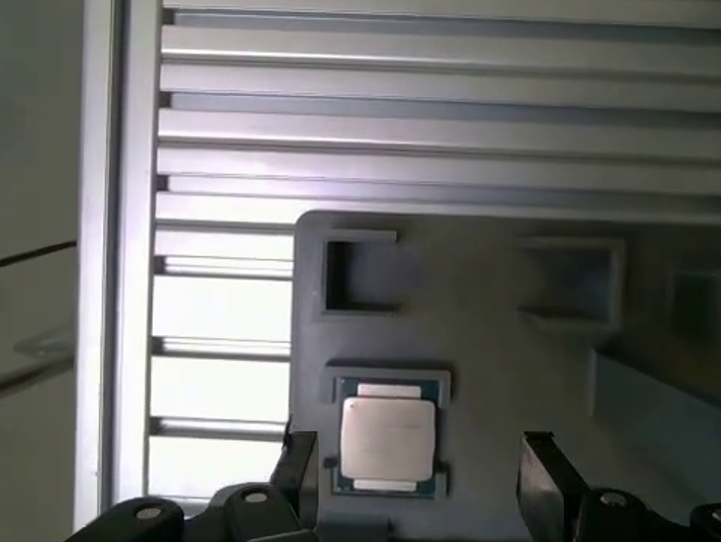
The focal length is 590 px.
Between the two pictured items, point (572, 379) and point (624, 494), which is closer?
point (624, 494)

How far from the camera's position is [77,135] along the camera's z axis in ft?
3.728

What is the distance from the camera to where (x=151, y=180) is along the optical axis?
288mm

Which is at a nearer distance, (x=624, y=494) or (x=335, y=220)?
(x=624, y=494)

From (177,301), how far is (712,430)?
0.753ft

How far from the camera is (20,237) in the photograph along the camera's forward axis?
114.9 cm

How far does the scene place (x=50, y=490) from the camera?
1.168 meters

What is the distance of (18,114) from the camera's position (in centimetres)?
114.2

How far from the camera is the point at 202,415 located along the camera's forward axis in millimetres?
292

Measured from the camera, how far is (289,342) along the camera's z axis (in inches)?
11.36

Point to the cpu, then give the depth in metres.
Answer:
(388,434), 0.266 metres

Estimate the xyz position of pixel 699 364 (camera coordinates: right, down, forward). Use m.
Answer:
(0.161, 0.045, 0.276)

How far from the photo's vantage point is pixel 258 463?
0.291 meters

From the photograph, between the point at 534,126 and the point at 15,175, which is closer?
the point at 534,126

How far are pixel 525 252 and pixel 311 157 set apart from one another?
4.36 inches

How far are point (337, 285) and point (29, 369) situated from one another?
110.2 centimetres

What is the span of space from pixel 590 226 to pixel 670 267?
0.139 ft

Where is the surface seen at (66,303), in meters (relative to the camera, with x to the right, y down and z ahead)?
(-0.567, 0.062, 1.148)
